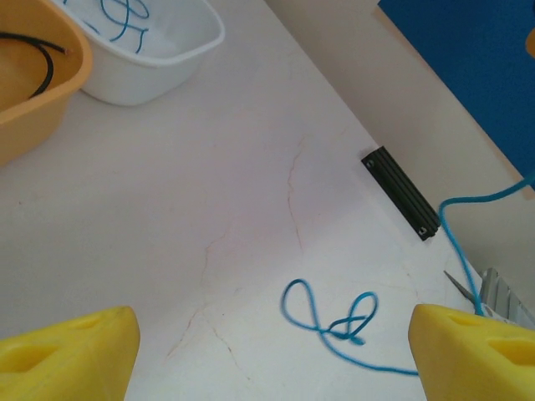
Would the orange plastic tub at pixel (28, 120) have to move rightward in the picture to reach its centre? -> yes
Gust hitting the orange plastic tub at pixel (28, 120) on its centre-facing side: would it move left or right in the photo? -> left
